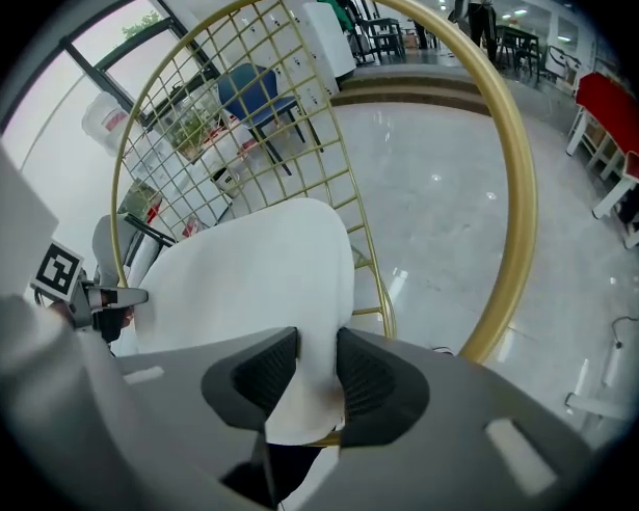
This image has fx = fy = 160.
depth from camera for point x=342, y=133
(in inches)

about 42.2 in

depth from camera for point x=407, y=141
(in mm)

about 793 mm

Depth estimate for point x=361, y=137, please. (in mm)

about 965 mm

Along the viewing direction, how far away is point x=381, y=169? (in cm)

about 76.8 cm

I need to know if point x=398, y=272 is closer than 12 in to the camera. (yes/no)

no

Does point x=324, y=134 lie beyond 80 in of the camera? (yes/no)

no

